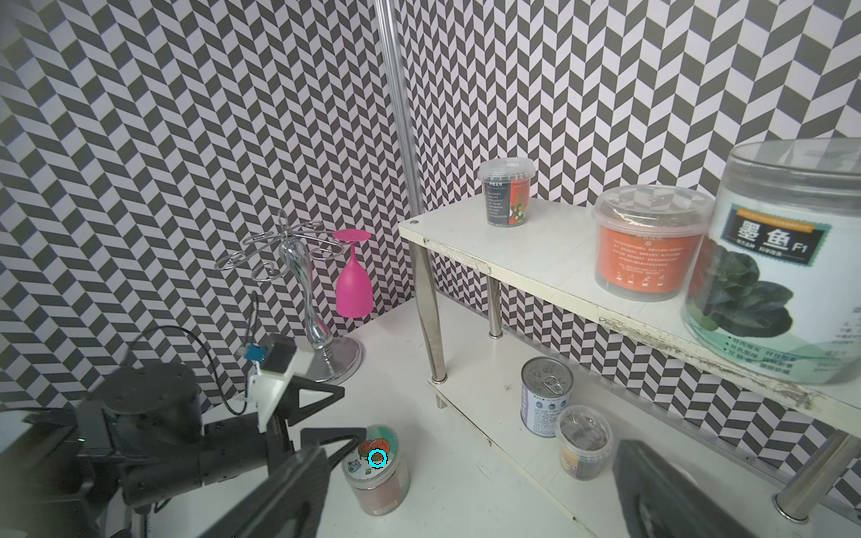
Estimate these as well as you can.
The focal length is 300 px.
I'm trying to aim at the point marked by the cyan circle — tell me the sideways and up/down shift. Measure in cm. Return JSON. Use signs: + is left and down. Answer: {"left_cm": 11.1, "down_cm": 30.5}
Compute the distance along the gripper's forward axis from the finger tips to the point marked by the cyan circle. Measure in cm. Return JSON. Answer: {"estimate_cm": 20.7}
